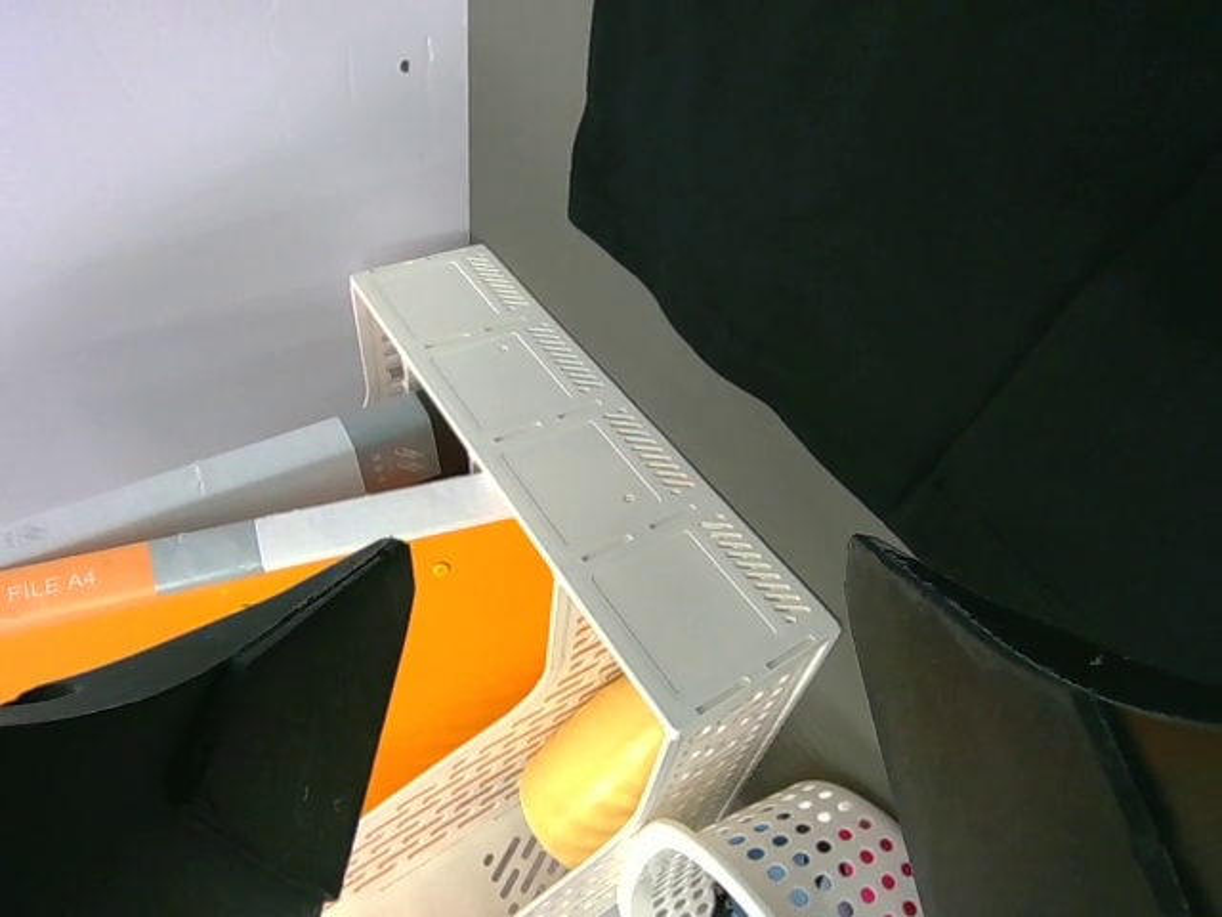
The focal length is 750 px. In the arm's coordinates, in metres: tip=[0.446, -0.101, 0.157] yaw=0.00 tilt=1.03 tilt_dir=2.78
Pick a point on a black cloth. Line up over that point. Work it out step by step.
Black cloth: at (927, 220)
Going straight down, the gripper lands at: (1021, 393)
Offset right in the picture ~ -0.040 m
Offset up in the picture ~ 0.039 m
Picture right, in the arm's axes = (cos(yaw), sin(yaw)) = (cos(0.00), sin(0.00)) = (1.000, 0.000)
Picture up, in the arm's axes = (-sin(yaw), cos(yaw)) = (0.000, 1.000)
Move = offset right * picture right + offset up * picture up = -0.040 * (1.000, 0.000) + 0.039 * (0.000, 1.000) = (-0.040, 0.039) m
Target = tip + move = (0.446, -0.101) + (-0.040, 0.039) = (0.406, -0.062) m
Length of the move = sqrt((-0.040)**2 + 0.039**2) = 0.056 m
Lined up before the move (within 0.02 m)? 0.056 >= 0.02, so no
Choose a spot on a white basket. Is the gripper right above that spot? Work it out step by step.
White basket: at (812, 851)
Going straight down, the gripper lands at: (1021, 393)
Offset right in the picture ~ -0.008 m
Offset up in the picture ~ -0.200 m
Picture right, in the arm's axes = (cos(yaw), sin(yaw)) = (cos(0.00), sin(0.00)) = (1.000, 0.000)
Picture up, in the arm's axes = (-sin(yaw), cos(yaw)) = (0.000, 1.000)
Move = offset right * picture right + offset up * picture up = -0.008 * (1.000, 0.000) + (-0.200) * (0.000, 1.000) = (-0.008, -0.200) m
Target = tip + move = (0.446, -0.101) + (-0.008, -0.200) = (0.438, -0.301) m
Length of the move = sqrt((-0.008)**2 + (-0.200)**2) = 0.200 m
Lined up (within 0.02 m)? 0.200 >= 0.02, so no
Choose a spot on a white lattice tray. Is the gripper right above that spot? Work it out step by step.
White lattice tray: at (673, 597)
Going straight down, the gripper lands at: (1021, 393)
Offset right in the picture ~ -0.091 m
Offset up in the picture ~ -0.120 m
Picture right, in the arm's axes = (cos(yaw), sin(yaw)) = (cos(0.00), sin(0.00)) = (1.000, 0.000)
Picture up, in the arm's axes = (-sin(yaw), cos(yaw)) = (0.000, 1.000)
Move = offset right * picture right + offset up * picture up = -0.091 * (1.000, 0.000) + (-0.120) * (0.000, 1.000) = (-0.091, -0.120) m
Target = tip + move = (0.446, -0.101) + (-0.091, -0.120) = (0.355, -0.221) m
Length of the move = sqrt((-0.091)**2 + (-0.120)**2) = 0.151 m
Lined up (within 0.02 m)? 0.151 >= 0.02, so no
